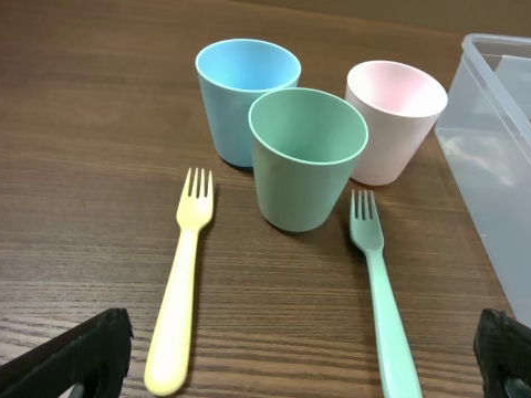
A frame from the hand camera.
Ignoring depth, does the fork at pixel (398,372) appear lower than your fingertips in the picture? Yes.
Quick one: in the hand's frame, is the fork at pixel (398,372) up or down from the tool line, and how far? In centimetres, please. 10.9 centimetres down.
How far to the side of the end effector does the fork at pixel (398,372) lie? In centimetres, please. 5.5 centimetres right.
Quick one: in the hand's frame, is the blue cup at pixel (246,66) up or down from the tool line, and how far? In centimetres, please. 4.0 centimetres up.
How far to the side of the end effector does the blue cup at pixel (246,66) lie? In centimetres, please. 4.9 centimetres left.
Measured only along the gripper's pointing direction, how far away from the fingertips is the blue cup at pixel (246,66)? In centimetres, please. 24.8 centimetres.
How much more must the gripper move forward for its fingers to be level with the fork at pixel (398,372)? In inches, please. 2.8 inches.
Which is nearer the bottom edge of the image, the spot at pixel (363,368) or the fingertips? The spot at pixel (363,368).
